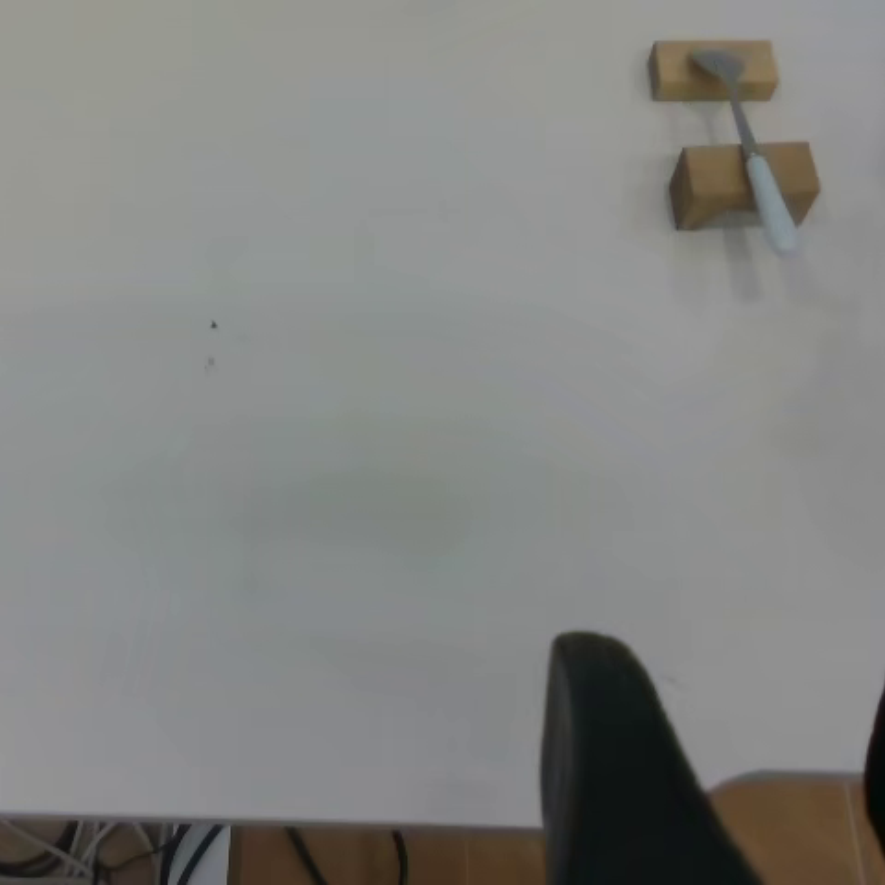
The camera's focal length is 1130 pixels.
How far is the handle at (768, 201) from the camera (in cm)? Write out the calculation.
Physical span ≈ 5.2 cm
Edge pixels: (749, 157), (790, 252)
Span in pixels = √((790 - 749)² + (252 - 157)²) = 103 px
Depth = focal length · physical span / span in pixels = 1130 · 5.2 / 103 = 57.0 cm
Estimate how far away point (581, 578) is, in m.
0.49
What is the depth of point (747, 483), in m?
0.51
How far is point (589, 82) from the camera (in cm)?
61.7
